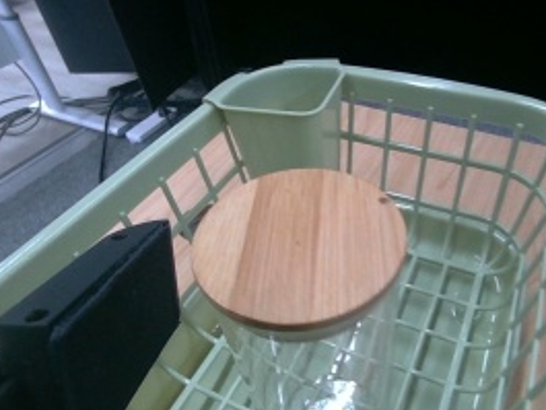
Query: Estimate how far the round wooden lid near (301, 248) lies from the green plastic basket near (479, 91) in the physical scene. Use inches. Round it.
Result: approx. 8 inches
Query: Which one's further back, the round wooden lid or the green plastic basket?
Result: the green plastic basket
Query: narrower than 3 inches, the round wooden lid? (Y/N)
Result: Y
